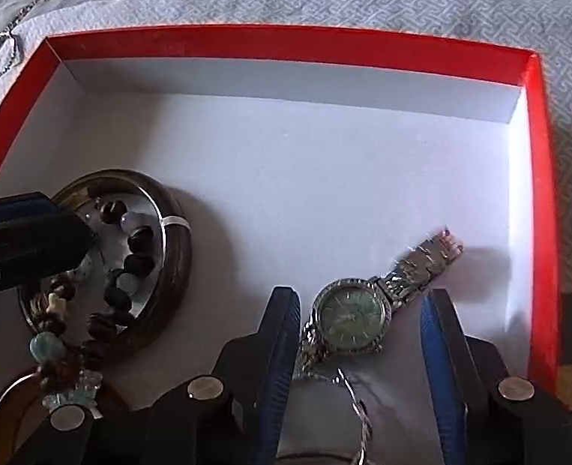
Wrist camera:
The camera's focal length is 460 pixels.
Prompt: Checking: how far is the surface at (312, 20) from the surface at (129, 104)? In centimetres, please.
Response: 9

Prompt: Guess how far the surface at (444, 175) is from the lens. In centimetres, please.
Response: 15

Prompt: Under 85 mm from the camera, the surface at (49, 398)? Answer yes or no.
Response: No

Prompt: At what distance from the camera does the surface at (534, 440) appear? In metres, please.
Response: 0.06

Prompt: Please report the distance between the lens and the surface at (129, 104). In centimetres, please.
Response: 19

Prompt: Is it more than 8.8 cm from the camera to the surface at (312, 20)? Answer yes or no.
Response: Yes

